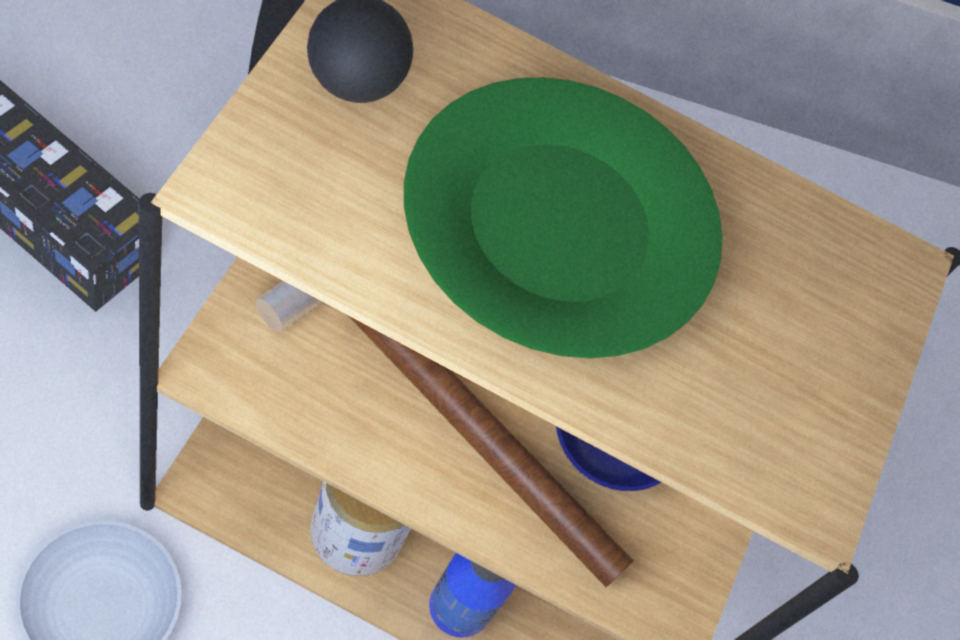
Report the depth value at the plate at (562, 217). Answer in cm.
74.1 cm

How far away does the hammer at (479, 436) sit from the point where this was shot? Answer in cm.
88.7 cm

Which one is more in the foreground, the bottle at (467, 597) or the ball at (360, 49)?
the ball

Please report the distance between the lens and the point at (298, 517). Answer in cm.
108.3 cm

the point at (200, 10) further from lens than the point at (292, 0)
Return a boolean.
true

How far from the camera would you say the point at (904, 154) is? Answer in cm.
155.8 cm

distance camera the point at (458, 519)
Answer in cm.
88.1 cm

